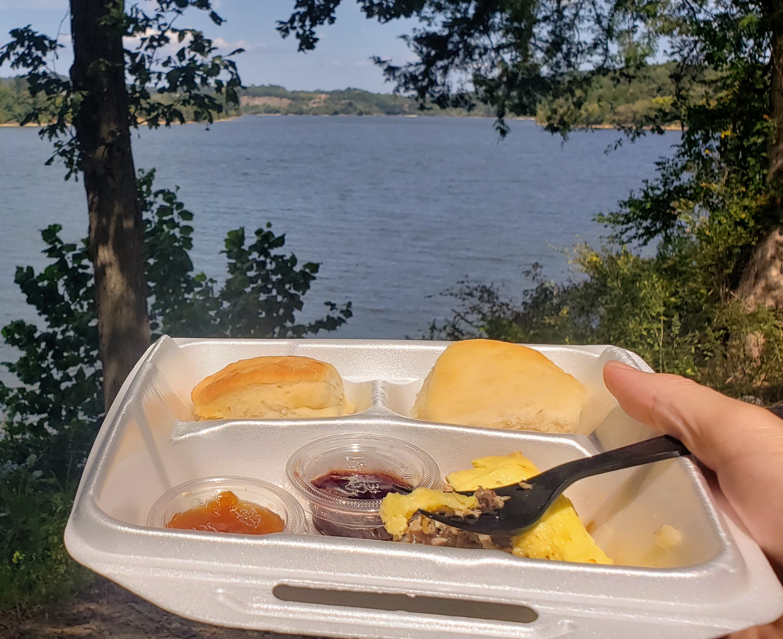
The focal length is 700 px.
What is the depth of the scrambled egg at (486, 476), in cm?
28.0
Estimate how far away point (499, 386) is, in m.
0.372
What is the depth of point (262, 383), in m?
0.372
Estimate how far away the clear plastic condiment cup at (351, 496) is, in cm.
34.0
